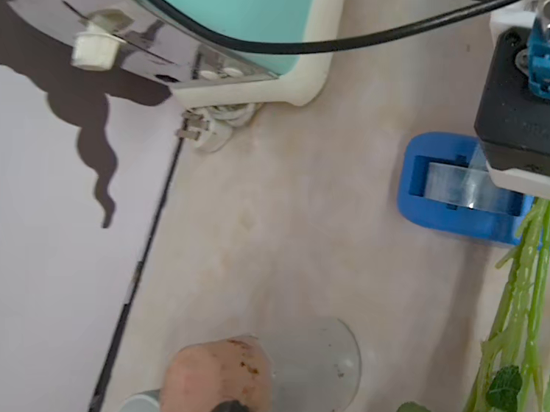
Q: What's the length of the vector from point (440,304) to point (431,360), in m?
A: About 0.034 metres
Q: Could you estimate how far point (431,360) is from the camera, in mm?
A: About 317 millimetres
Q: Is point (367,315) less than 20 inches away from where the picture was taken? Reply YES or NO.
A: YES
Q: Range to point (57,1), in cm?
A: About 36.8 centimetres
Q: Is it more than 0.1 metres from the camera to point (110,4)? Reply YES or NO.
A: YES
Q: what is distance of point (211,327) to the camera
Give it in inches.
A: About 18.5 inches
